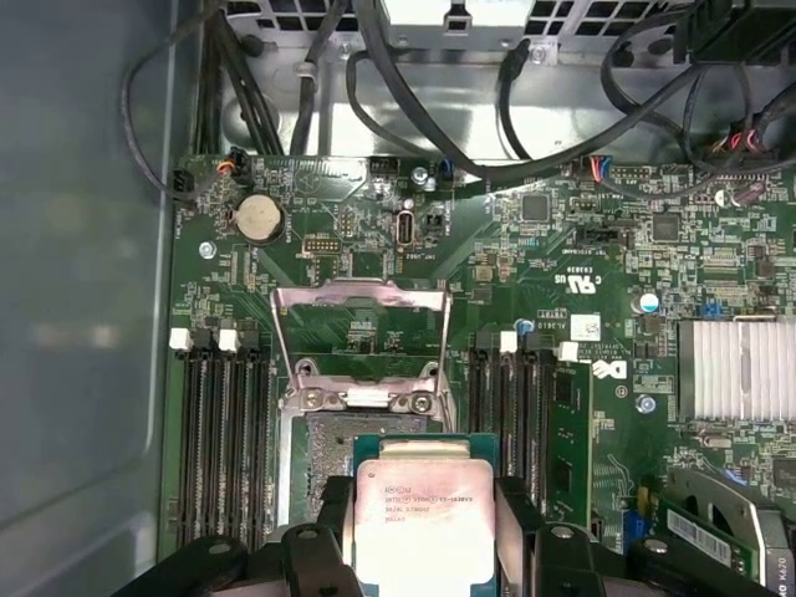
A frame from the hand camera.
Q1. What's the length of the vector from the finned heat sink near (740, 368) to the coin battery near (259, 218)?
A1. 0.214 metres

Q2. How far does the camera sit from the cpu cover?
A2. 0.217 metres

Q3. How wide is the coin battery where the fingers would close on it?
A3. 0.023 metres

